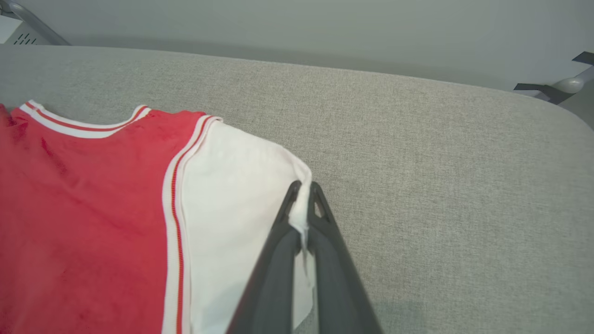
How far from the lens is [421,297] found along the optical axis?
0.162 m

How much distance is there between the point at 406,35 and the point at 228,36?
328 mm

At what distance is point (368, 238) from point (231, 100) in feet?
0.578

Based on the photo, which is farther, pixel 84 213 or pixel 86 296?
pixel 84 213

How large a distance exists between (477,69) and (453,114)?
0.268 meters

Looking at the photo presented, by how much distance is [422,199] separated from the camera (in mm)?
185

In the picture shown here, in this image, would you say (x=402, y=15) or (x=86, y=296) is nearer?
(x=86, y=296)

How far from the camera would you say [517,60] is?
13.72 inches

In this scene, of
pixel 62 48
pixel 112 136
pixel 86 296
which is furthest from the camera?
pixel 62 48

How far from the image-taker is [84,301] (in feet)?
0.503

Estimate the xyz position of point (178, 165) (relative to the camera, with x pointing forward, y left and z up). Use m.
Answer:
(0.185, 0.095, 0.001)

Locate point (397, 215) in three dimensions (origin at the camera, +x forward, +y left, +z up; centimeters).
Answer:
(18.1, -8.1, -3.9)

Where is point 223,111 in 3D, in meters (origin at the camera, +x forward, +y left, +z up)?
(0.217, 0.069, 0.052)

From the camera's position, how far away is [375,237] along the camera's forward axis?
6.92 inches

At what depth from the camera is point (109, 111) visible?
22.0 centimetres

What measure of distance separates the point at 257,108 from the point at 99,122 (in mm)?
155

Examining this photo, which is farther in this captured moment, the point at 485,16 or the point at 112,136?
the point at 485,16

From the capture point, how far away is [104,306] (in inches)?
5.99

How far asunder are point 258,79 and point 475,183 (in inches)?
8.81

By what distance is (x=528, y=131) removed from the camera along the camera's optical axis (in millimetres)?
209

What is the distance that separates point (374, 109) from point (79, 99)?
0.987 feet

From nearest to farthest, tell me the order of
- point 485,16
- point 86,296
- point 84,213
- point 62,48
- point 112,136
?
point 86,296, point 84,213, point 112,136, point 62,48, point 485,16

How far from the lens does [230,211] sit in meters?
0.168
